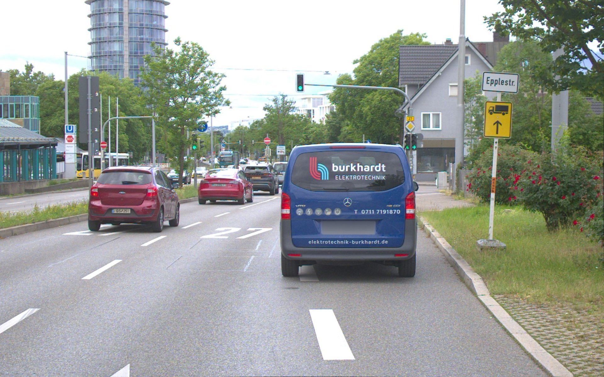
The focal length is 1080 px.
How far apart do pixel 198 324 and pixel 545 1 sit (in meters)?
10.1

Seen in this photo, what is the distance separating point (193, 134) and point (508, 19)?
3248cm

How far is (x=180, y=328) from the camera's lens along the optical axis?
33.5 feet

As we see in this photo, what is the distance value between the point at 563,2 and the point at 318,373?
10.4 meters

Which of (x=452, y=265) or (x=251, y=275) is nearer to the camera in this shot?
(x=251, y=275)

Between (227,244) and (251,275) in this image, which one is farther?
(227,244)

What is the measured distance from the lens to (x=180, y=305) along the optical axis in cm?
1193

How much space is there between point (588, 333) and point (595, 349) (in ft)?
2.72

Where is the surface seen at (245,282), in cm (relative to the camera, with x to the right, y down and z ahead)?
(-72, 129, 1426)

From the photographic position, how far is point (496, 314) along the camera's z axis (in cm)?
1133

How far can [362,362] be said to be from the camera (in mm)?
8550

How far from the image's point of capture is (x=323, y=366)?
844 cm

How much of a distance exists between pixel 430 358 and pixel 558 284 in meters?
4.66

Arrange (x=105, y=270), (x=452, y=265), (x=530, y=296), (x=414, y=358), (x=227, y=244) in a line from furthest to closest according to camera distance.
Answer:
(x=227, y=244)
(x=452, y=265)
(x=105, y=270)
(x=530, y=296)
(x=414, y=358)

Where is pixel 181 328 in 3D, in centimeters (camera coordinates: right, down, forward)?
(-113, 137, 1030)

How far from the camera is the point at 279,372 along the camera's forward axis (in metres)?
8.09

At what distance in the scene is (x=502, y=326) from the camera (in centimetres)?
1042

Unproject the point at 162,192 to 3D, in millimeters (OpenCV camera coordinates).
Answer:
(-2996, 162, 23508)

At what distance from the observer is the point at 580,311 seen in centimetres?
1122

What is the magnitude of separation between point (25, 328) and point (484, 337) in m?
4.23

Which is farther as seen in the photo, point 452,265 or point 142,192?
point 142,192

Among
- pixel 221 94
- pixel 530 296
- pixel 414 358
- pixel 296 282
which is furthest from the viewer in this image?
pixel 221 94

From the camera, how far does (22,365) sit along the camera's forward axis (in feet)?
26.9
